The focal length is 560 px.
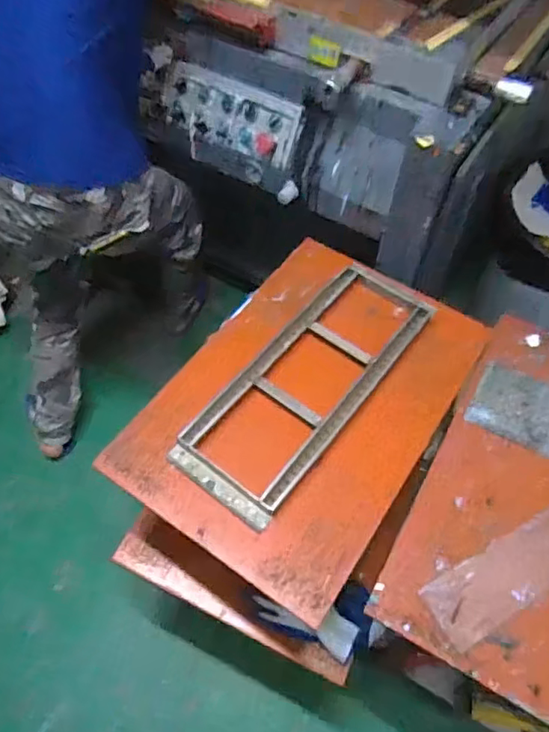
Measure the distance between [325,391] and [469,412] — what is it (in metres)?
0.26

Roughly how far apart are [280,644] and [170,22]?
1.22 meters

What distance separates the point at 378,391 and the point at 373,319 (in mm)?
200

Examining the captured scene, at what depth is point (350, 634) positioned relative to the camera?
0.96 m

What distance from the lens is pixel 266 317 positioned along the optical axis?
1.10 meters

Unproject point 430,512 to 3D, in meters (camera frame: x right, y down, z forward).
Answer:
(0.240, 0.225, 0.856)

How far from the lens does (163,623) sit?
1.33m

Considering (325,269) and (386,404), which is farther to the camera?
(325,269)

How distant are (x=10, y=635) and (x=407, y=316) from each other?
3.792 feet

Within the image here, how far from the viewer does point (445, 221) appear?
1.15 m

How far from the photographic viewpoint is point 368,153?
3.467 ft

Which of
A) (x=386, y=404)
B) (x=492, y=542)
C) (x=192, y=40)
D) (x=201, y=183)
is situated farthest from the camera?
(x=201, y=183)

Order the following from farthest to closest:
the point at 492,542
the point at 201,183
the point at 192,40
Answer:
1. the point at 201,183
2. the point at 192,40
3. the point at 492,542

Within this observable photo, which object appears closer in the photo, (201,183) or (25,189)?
(25,189)

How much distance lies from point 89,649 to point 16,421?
2.689 ft

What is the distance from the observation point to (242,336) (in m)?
1.07

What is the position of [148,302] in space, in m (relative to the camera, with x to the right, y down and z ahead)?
(-0.384, -0.193, 1.694)

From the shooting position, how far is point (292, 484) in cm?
87.6

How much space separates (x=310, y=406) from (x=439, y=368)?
258 mm

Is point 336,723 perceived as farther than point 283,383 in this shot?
Yes

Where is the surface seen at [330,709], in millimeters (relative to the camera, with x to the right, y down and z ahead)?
(120, 739, 1198)

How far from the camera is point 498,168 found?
1.43 meters

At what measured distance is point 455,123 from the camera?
954 millimetres
